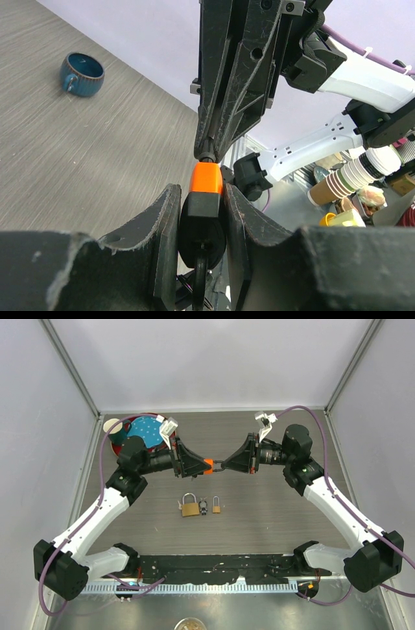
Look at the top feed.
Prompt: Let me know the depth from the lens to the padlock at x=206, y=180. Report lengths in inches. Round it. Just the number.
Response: 5

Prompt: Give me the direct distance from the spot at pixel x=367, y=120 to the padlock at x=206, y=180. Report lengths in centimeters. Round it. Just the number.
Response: 42

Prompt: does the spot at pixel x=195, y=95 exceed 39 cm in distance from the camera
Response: Yep.

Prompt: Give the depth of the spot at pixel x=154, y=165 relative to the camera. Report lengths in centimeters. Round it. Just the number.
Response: 57

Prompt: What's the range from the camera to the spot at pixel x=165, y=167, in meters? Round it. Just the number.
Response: 0.59

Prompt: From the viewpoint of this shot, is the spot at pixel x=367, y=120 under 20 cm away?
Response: Nope.

